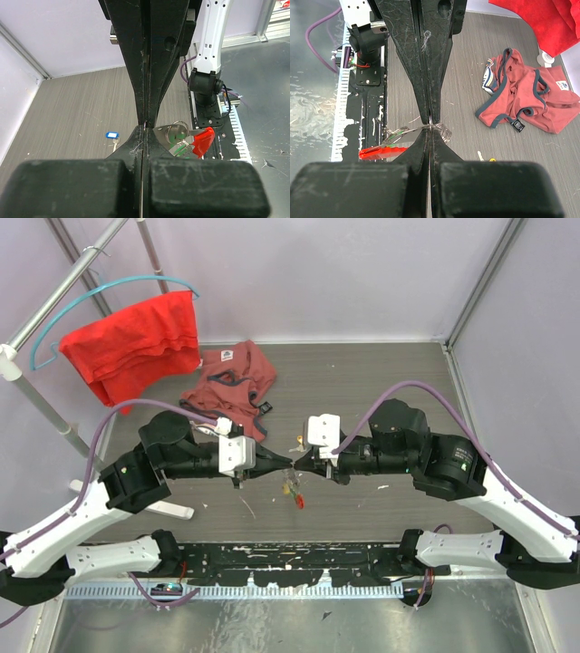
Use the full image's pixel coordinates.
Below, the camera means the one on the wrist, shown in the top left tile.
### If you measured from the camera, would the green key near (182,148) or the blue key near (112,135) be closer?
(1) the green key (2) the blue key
1

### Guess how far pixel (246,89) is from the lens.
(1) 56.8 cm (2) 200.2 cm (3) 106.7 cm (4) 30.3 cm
1

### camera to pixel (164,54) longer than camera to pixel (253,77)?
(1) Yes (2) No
2

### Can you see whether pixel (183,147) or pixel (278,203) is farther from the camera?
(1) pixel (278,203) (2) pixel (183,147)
1

